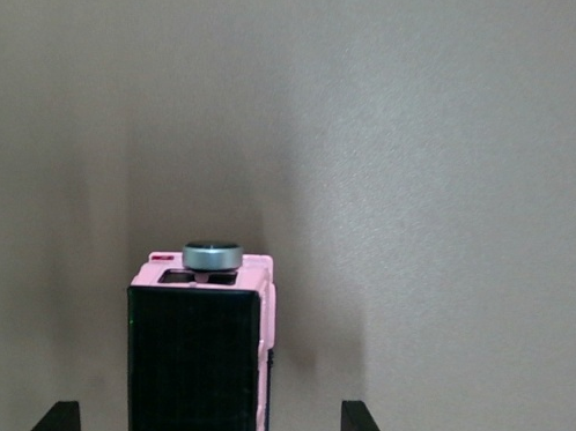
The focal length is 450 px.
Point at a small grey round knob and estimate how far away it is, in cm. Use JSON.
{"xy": [201, 255], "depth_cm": 15.3}
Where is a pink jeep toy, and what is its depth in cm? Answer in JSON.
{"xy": [201, 302], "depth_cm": 13.8}
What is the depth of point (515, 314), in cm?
18.8
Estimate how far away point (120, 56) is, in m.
0.190
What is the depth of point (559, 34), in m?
0.176
